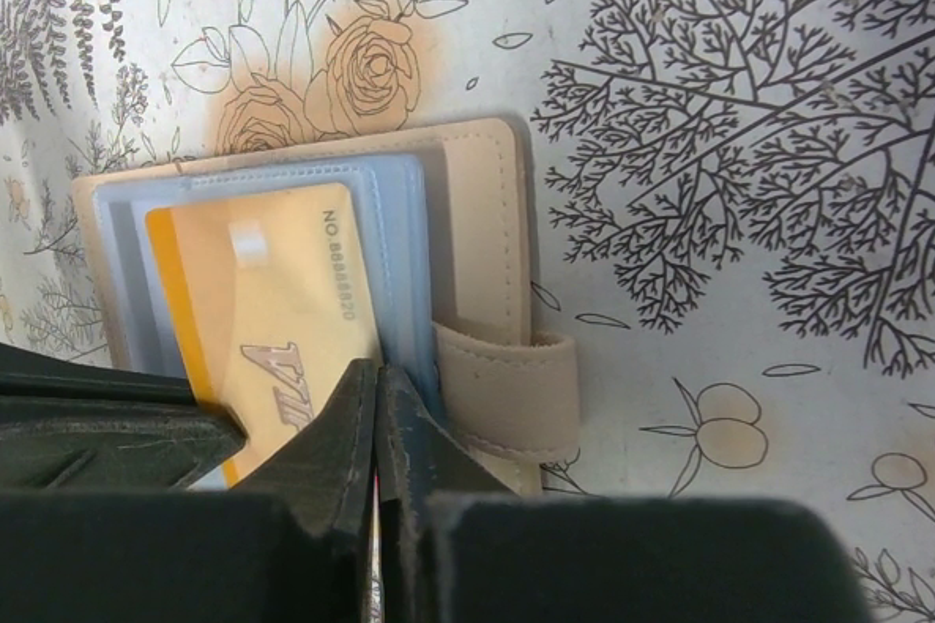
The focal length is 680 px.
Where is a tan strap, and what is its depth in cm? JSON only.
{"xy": [511, 390], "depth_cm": 12.9}
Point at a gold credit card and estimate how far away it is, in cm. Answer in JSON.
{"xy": [273, 311], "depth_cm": 16.1}
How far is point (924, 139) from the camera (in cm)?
8.9
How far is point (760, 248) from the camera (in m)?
0.104
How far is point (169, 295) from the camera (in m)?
0.172
